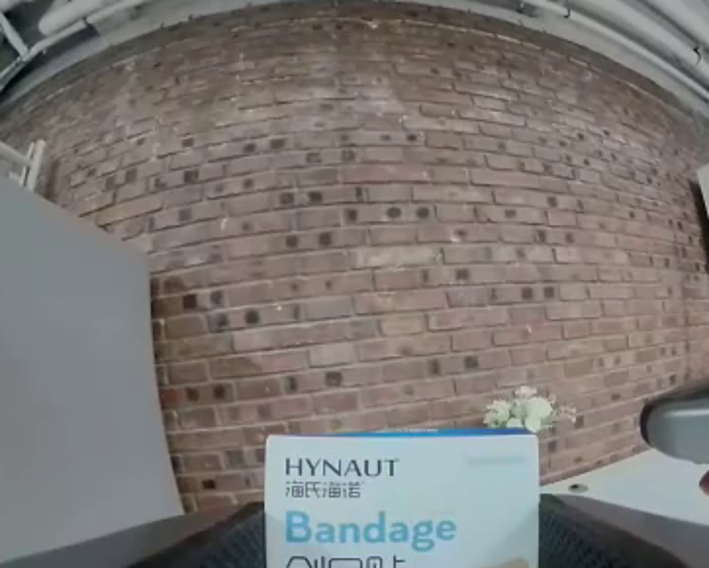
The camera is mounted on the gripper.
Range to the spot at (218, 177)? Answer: Approx. 817 millimeters.
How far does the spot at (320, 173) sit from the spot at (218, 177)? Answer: Approx. 279 millimeters.
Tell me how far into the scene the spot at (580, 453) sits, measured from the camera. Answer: Approx. 652 millimeters.
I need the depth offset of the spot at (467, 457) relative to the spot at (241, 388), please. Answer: Approx. -625 millimeters.
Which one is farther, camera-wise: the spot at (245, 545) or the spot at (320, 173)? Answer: The spot at (320, 173).
